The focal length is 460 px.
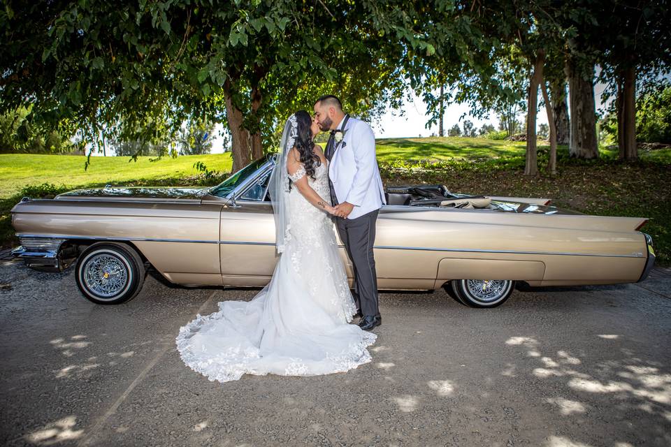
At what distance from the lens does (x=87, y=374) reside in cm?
327

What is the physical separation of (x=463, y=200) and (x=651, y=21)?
1014cm

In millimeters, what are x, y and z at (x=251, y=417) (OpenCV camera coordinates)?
(-510, 1185, 2793)

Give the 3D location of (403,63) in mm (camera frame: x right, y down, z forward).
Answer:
(1074, -2518, 7207)

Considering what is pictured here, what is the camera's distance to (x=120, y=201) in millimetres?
4613

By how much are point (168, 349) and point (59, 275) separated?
2.88 meters

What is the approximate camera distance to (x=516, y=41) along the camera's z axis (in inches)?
401

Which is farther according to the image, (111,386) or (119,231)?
(119,231)

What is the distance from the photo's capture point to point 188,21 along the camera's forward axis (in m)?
6.26

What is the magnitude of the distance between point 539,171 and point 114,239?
11.7 metres

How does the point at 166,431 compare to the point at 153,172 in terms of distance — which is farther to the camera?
the point at 153,172

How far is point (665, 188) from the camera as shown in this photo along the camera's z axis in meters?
10.7

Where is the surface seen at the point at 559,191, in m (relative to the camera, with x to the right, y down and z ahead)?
(5.36, -0.78, 10.93)

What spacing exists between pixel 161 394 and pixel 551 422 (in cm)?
246

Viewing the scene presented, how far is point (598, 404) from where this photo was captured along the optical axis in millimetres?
2953

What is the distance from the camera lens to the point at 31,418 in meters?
2.76

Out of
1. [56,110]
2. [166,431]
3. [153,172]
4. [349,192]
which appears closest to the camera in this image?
[166,431]

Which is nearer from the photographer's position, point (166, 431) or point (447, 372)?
point (166, 431)

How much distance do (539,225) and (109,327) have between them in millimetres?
4077

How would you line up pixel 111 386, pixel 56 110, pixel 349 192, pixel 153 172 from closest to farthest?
pixel 111 386 < pixel 349 192 < pixel 56 110 < pixel 153 172

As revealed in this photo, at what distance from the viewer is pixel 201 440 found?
8.45 ft

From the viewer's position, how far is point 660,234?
770 cm

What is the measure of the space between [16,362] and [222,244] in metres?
1.83
